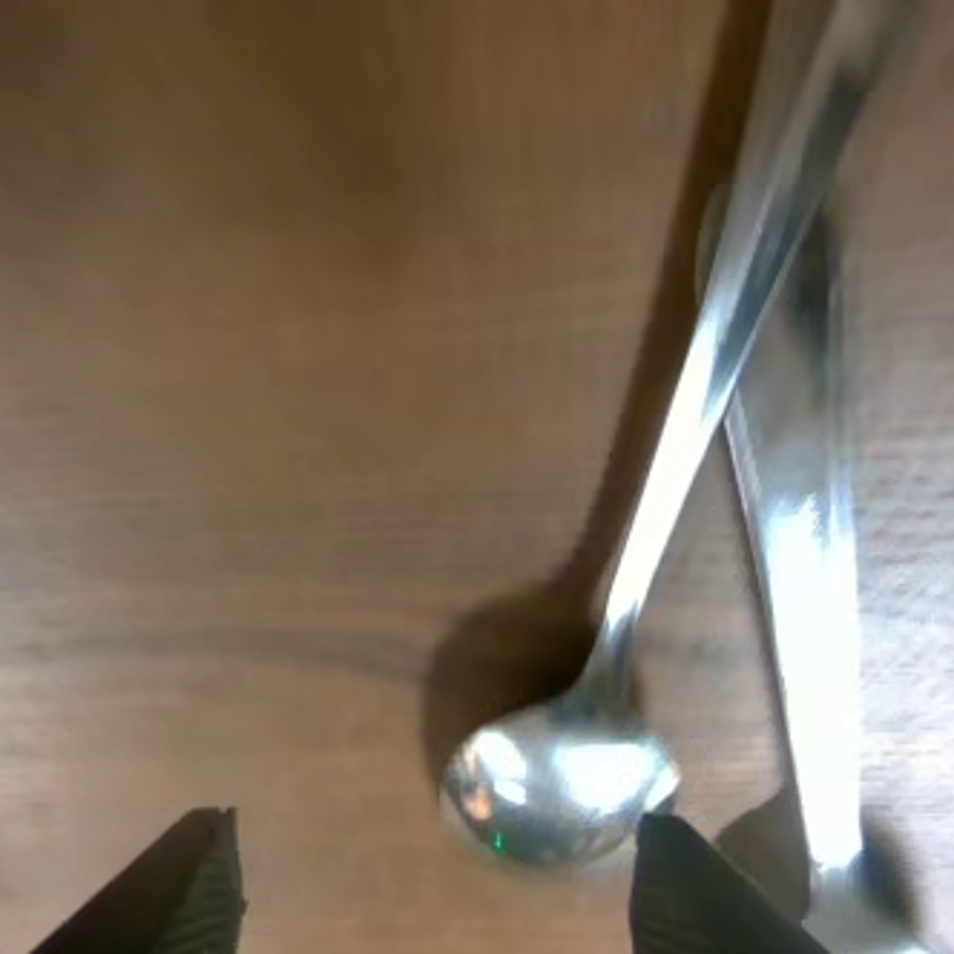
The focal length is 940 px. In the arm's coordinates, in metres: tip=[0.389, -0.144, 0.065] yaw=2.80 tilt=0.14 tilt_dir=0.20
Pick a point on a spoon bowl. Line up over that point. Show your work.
Spoon bowl: at (556, 797)
Going straight down, the gripper lands at: (479, 514)
Error right in the picture ≈ 0.017 m
Error up in the picture ≈ -0.064 m
Picture right, in the arm's axes = (cos(yaw), sin(yaw)) = (cos(2.80), sin(2.80)) = (-0.942, 0.335)
Picture up, in the arm's axes = (-sin(yaw), cos(yaw)) = (-0.335, -0.942)
Move = error right × picture right + error up × picture up = 0.017 × (-0.942, 0.335) + (-0.064) × (-0.335, -0.942) = (0.005, 0.066) m
New position = tip + move = (0.389, -0.144) + (0.005, 0.066) = (0.394, -0.078) m
Length of the move = √(0.005² + 0.066²) = 0.066 m
Already lined up (within 0.02 m)? 0.066 ≥ 0.02, so no
